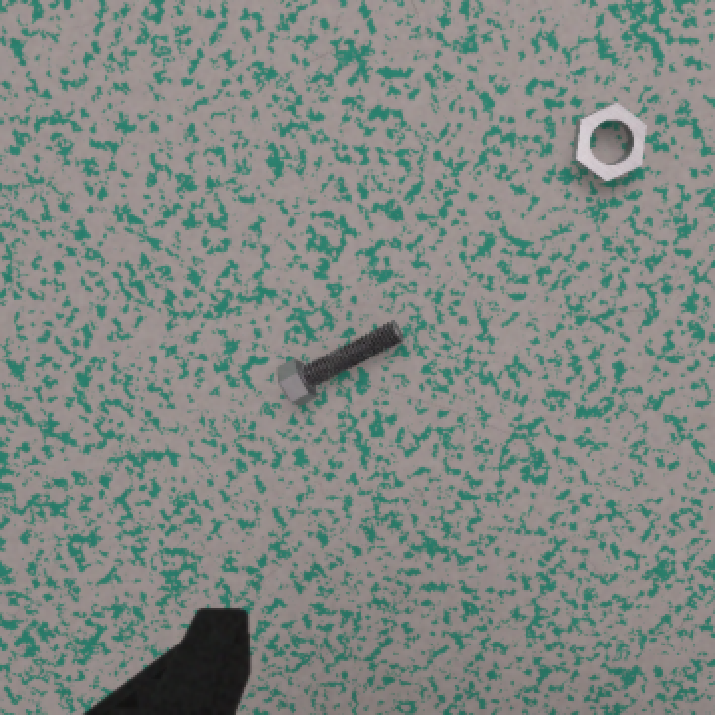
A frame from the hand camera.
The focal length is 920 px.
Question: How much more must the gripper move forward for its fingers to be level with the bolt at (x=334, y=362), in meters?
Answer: Around 0.156 m

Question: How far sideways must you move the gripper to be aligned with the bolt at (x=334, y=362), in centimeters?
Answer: 5.6 cm left

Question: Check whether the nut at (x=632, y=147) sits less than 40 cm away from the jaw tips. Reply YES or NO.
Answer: YES

